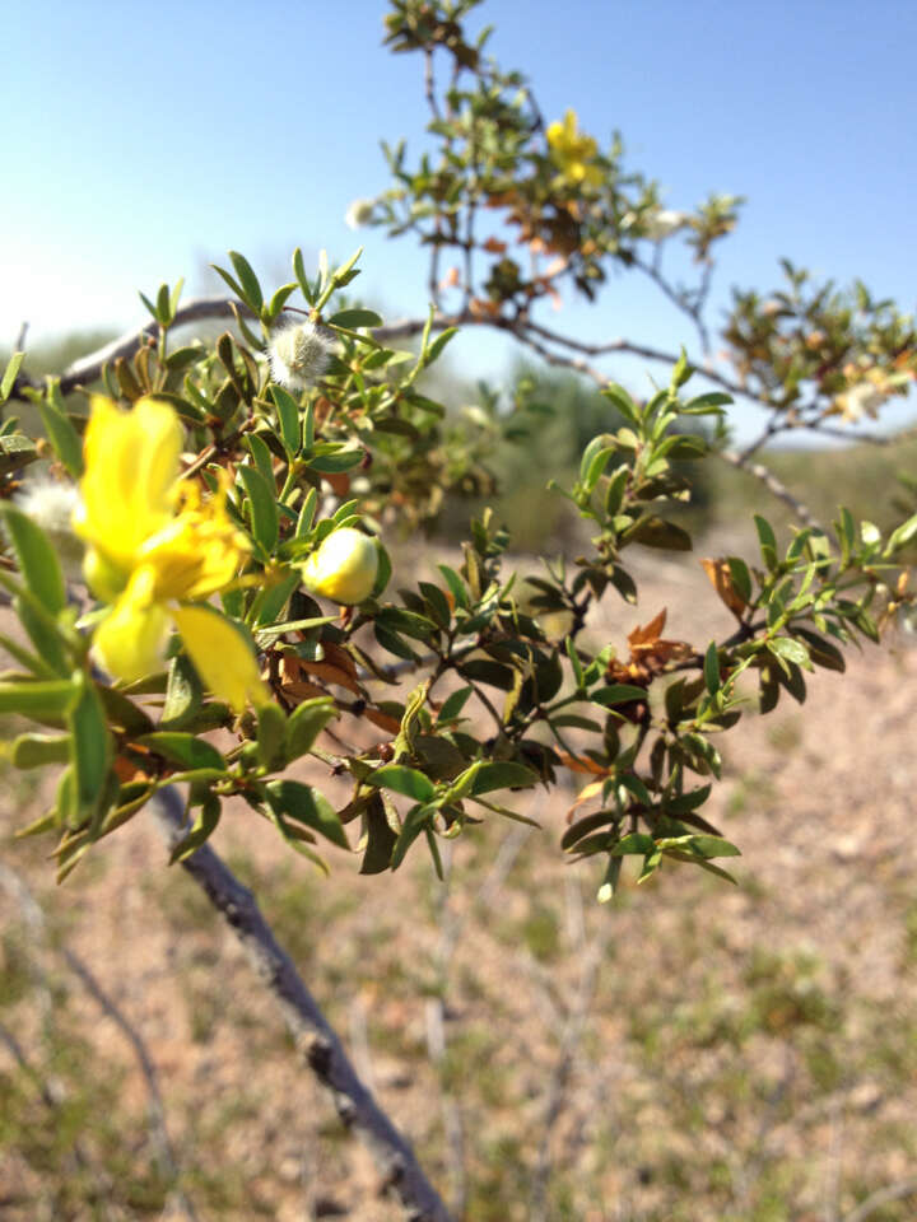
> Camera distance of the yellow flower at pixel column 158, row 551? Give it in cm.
~6.7 centimetres
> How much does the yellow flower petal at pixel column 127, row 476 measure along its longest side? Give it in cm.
~1.1 centimetres
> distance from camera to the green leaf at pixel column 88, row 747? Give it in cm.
~6.1 centimetres
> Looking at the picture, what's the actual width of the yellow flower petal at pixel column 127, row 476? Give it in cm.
~0.6 centimetres
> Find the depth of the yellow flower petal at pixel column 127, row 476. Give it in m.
~0.067 metres
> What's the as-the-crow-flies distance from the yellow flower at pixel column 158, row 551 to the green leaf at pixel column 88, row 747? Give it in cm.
~1.4 centimetres
